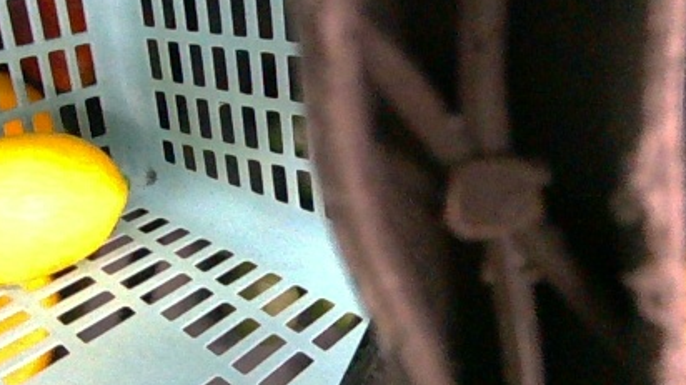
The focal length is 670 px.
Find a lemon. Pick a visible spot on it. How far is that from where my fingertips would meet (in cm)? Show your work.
Where the fingertips would meet: at (433, 275), depth ≈ 10.2 cm
Lemon: at (25, 209), depth ≈ 26.1 cm
Forward = object depth - fingertip depth = 26.1 - 10.2 = 15.9 cm
Right of the fingertips ≈ -14.7 cm
Down from the fingertips ≈ 0.8 cm
Straight-line distance = √(forward² + right² + down²) = √(15.9² + (-14.7)² + 0.8²) = 21.7 cm
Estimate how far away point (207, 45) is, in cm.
30.2
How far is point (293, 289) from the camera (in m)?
0.277
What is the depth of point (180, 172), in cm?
33.8
